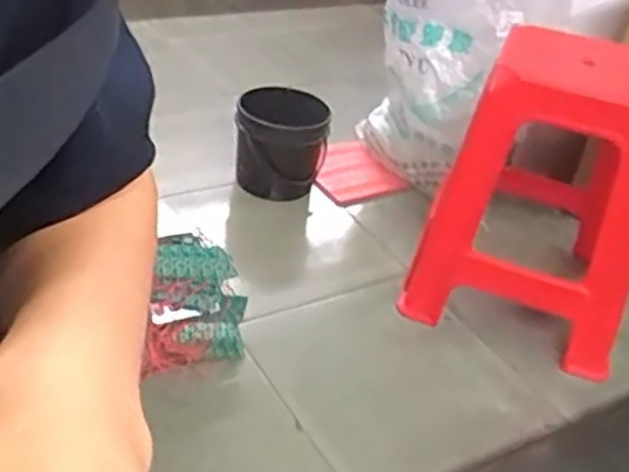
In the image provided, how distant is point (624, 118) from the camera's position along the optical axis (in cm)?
118.5

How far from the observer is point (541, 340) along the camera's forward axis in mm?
1419

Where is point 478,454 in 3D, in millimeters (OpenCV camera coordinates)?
(245, 326, 1247)

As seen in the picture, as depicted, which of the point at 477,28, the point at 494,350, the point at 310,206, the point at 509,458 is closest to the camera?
the point at 509,458

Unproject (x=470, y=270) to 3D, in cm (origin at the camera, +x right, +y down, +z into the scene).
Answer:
(25.4, 5.5, 132.5)

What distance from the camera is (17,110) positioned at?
0.214 m

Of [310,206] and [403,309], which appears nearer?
[403,309]

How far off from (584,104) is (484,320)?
43.9cm

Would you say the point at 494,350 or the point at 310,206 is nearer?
the point at 494,350

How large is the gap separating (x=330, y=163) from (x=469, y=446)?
2.503 ft

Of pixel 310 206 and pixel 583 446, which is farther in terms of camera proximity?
pixel 310 206

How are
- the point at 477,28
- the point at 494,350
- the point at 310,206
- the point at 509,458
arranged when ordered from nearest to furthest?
the point at 509,458
the point at 494,350
the point at 477,28
the point at 310,206

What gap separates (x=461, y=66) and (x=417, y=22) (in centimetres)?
12.8

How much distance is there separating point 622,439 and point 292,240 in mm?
716

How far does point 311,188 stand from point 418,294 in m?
0.388

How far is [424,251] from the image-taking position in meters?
1.417

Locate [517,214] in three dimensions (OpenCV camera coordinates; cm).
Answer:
(40.3, -4.5, 161.5)

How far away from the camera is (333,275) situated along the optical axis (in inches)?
62.55

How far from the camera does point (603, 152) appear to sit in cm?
129.3

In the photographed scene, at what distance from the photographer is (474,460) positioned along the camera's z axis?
1.247m

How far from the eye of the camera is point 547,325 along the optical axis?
55.97 inches

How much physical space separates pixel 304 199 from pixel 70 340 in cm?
149.9

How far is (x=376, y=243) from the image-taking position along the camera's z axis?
5.321ft
